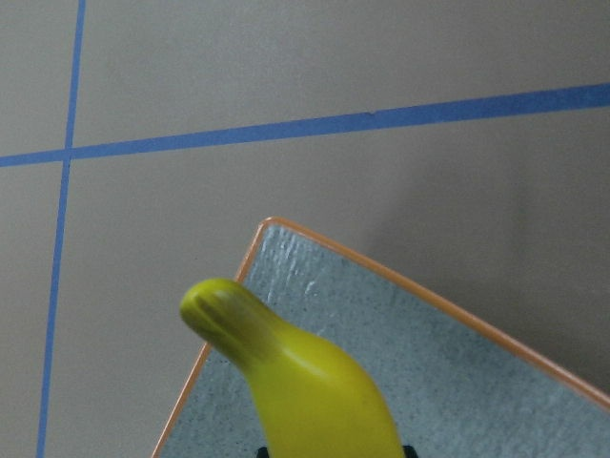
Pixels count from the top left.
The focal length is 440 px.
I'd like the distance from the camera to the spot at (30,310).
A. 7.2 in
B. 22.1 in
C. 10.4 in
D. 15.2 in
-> D
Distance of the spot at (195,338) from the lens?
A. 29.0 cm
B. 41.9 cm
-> A
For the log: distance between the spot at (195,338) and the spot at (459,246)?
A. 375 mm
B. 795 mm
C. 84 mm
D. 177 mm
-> D
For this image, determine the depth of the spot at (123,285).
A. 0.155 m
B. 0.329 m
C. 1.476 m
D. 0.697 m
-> B
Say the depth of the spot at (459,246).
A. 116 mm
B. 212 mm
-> B
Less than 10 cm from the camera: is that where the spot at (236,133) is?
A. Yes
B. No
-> B
